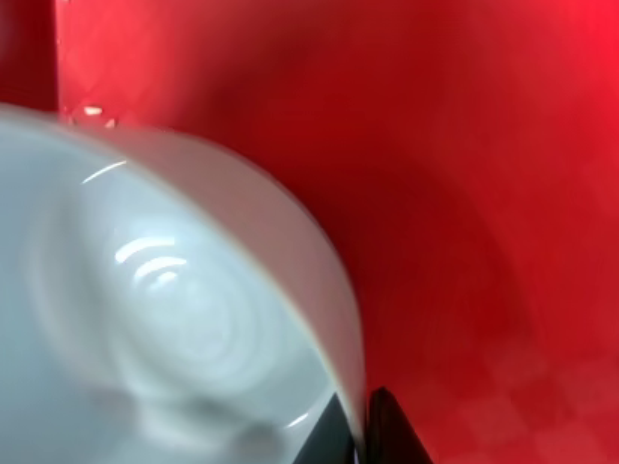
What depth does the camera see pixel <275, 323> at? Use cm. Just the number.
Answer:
12.8
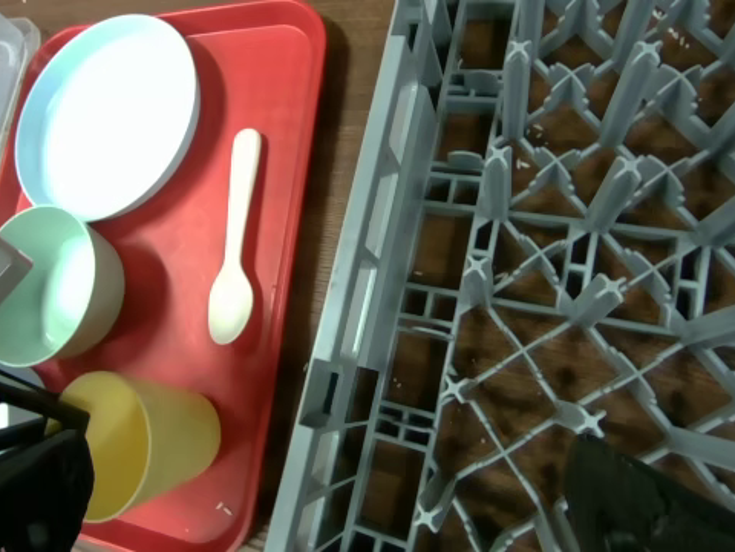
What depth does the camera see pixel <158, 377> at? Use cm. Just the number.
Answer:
34.5
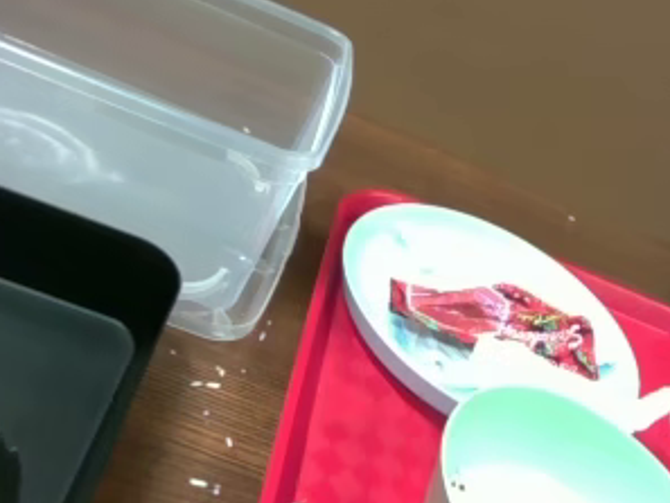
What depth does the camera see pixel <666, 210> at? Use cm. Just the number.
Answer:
63.1
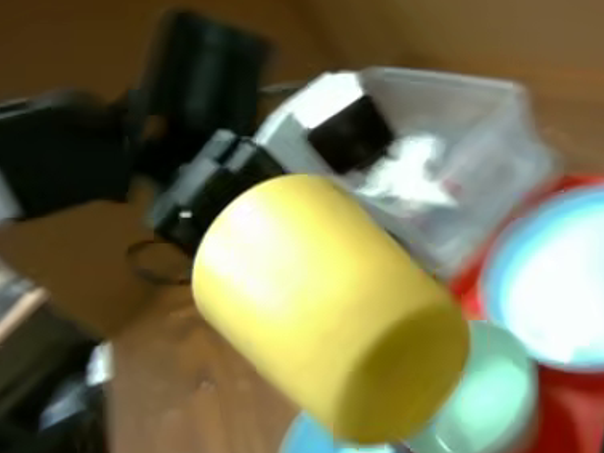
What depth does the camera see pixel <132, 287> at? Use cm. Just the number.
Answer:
92.5
